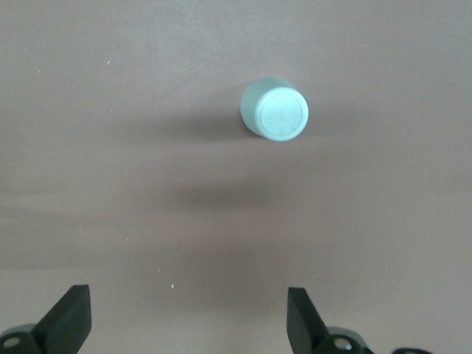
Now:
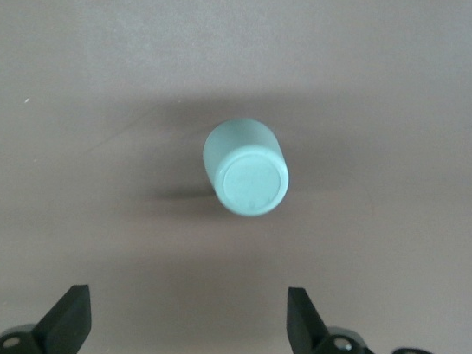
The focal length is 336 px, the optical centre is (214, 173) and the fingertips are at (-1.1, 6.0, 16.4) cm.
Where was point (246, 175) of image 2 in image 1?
[278, 108]
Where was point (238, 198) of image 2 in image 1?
[271, 126]
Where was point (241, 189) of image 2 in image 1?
[274, 119]
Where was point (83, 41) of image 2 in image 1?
[153, 16]
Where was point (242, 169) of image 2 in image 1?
[275, 104]
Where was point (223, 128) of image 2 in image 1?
[257, 82]
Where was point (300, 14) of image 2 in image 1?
out of view
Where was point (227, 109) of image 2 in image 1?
[260, 69]
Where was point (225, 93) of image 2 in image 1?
[259, 56]
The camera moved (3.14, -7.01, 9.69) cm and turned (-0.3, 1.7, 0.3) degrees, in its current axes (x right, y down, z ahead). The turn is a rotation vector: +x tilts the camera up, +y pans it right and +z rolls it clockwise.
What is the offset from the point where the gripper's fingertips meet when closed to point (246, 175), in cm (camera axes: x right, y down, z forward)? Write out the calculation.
Same point in image 1: (278, 108)
Lens distortion: small
Without the rotation = (278, 108) rotated by (0.3, -1.7, -0.3) degrees = (267, 106)
Parallax in y = 106 − 175 = -69 px
Pixels from centre = 106 − 173 = -67 px
Depth = (focal length × move down − pixels from centre × move ahead) ÷ parallax = (336 × (-7.01) − (-67) × 9.69) ÷ (-69) = (-2355.36 − (-649.23)) ÷ (-69) = -1706.13 ÷ (-69) = 24.7 cm
Right of the camera = (x − centre x) × depth ÷ focal length = (246 − 214) × 24.7 ÷ 336 = 2.4 cm
Down from the camera = (y − centre y) × depth ÷ focal length = (175 − 173) × 24.7 ÷ 336 = 0.1 cm
Offset = (right, down, depth) − fingertips = (2.4, 0.1, 24.7) − (-1.1, 6.0, 16.4) = (3.5, -5.9, 8.3) cm
Would the fingertips close on that exact spot? no
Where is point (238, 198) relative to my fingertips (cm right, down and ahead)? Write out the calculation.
Same point in image 1: (271, 126)
Lens distortion: small
Without the rotation = (271, 126) rotated by (0.3, -1.7, -0.3) degrees = (261, 124)
Parallax in y = 124 − 198 = -74 px
Pixels from centre = 124 − 173 = -49 px
Depth = (focal length × move down − pixels from centre × move ahead) ÷ parallax = (336 × (-7.01) − (-49) × 9.69) ÷ (-74) = (-2355.36 − (-474.81)) ÷ (-74) = -1880.55 ÷ (-74) = 25.4 cm
Right of the camera = (x − centre x) × depth ÷ focal length = (238 − 214) × 25.4 ÷ 336 = 1.8 cm
Down from the camera = (y − centre y) × depth ÷ focal length = (198 − 173) × 25.4 ÷ 336 = 1.9 cm
Offset = (right, down, depth) − fingertips = (1.8, 1.9, 25.4) − (-1.1, 6.0, 16.4) = (2.9, -4.1, 9.0) cm
Would the fingertips close on that exact spot? no
